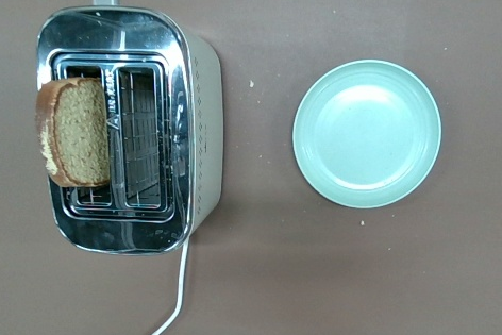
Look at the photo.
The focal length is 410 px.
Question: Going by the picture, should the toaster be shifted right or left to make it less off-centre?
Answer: right

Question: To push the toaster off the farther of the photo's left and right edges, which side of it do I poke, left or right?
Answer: left

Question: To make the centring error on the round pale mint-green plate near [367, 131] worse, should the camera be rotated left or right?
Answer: left

